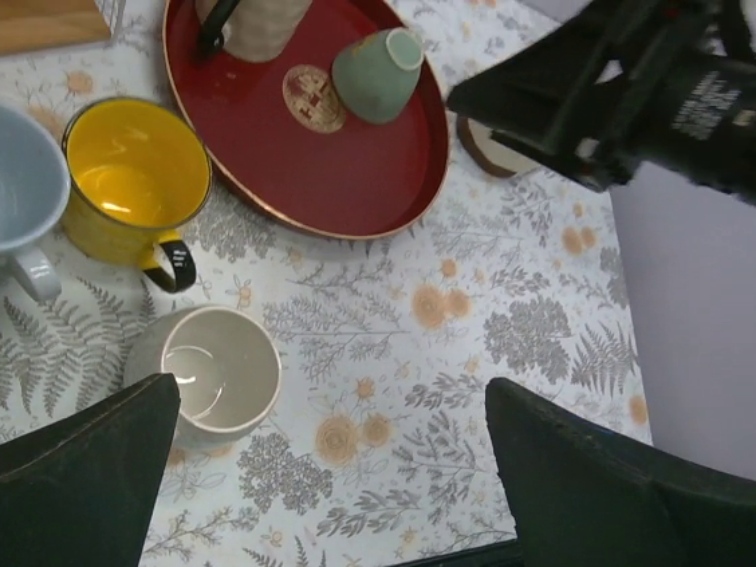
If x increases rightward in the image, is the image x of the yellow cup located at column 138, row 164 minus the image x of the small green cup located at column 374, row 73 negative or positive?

Negative

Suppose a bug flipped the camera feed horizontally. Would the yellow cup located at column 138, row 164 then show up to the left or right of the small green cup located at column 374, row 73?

Right

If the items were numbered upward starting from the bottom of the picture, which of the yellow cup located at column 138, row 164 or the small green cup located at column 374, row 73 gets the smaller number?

The yellow cup

